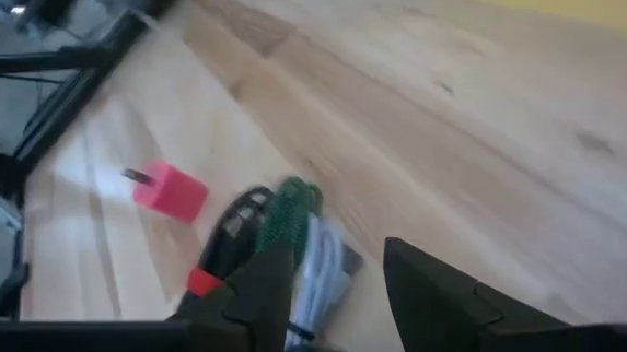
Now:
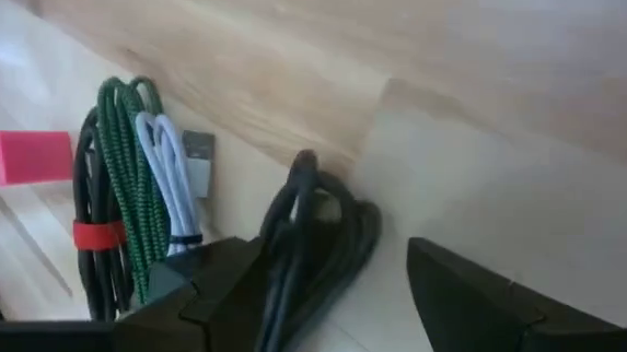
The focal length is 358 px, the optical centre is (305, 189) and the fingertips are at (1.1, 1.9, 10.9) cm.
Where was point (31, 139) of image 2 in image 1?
[187, 181]
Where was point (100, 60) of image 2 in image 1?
[278, 156]
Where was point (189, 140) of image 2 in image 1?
[344, 254]
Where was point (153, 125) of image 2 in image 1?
[319, 228]
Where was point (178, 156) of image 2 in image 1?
[337, 268]
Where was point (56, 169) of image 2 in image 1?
[184, 211]
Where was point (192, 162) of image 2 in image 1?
[341, 274]
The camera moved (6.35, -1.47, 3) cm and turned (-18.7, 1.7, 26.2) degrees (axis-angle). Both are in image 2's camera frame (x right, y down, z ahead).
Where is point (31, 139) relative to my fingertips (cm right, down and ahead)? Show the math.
In image 1: (187, 181)
Lens distortion: small
Corrected for the turn = (187, 181) rotated by (18.7, -1.7, -26.2) degrees = (153, 123)
Parallax in x = 153 - 31 = 122 px
Pixels from centre = 153 - 305 = -152 px
Depth = (focal length * move right - pixels from centre * move ahead) / parallax = (358 * 6.35 - (-152) * 3) / 122 = (2273.3 - (-456)) / 122 = 2729.3 / 122 = 22.4 cm
Right of the camera ≈ -17.4 cm
Down from the camera ≈ -3.2 cm
Offset = (right, down, depth) - fingertips = (-17.4, -3.2, 22.4) - (1.1, 1.9, 10.9) = (-18.5, -5.1, 11.5) cm
If I closed now, would that point be between the fingertips? no
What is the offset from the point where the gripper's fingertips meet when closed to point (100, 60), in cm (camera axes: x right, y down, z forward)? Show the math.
In image 1: (278, 156)
Lens distortion: small
Corrected for the turn = (278, 156) rotated by (18.7, -1.7, -26.2) degrees = (224, 54)
Parallax in x = 224 - 100 = 124 px
Pixels from centre = 224 - 305 = -81 px
Depth = (focal length * move right - pixels from centre * move ahead) / parallax = (358 * 6.35 - (-81) * 3) / 124 = (2273.3 - (-243)) / 124 = 2516.3 / 124 = 20.3 cm
Right of the camera ≈ -11.9 cm
Down from the camera ≈ -7.3 cm
Offset = (right, down, depth) - fingertips = (-11.9, -7.3, 20.3) - (1.1, 1.9, 10.9) = (-13.0, -9.2, 9.4) cm
If I closed now, would that point be between the fingertips? no
